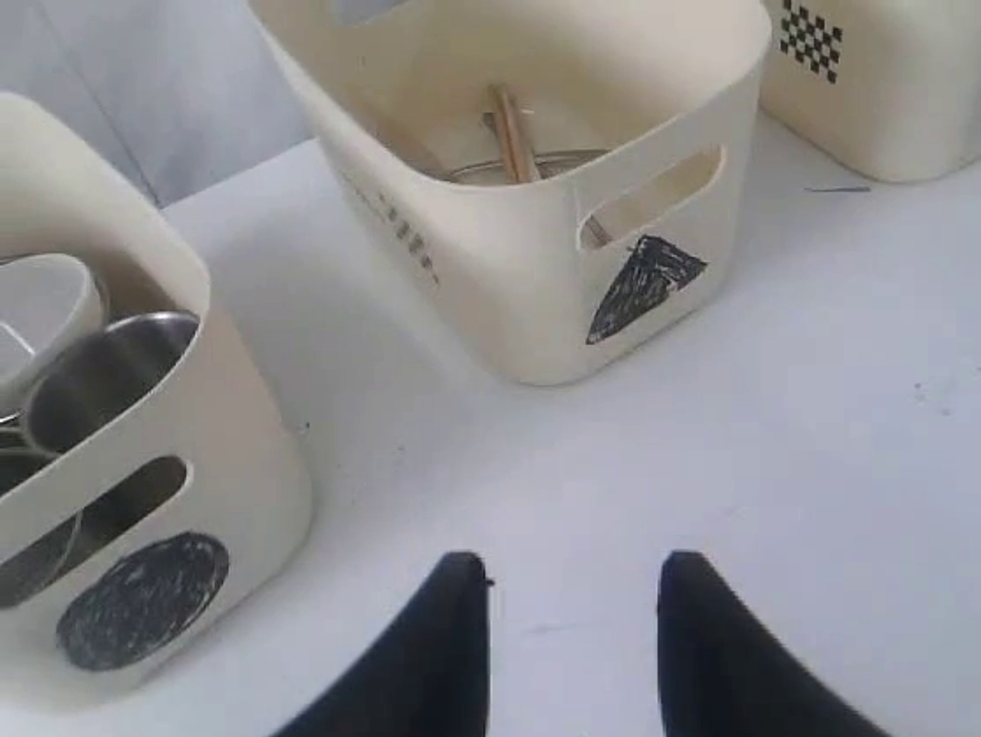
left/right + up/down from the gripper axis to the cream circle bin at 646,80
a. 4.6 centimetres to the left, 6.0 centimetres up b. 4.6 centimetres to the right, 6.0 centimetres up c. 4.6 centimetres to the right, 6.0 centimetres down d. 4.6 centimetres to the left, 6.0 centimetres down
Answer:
b.
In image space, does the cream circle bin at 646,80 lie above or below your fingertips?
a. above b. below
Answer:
a.
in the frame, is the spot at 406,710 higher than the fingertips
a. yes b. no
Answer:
b.
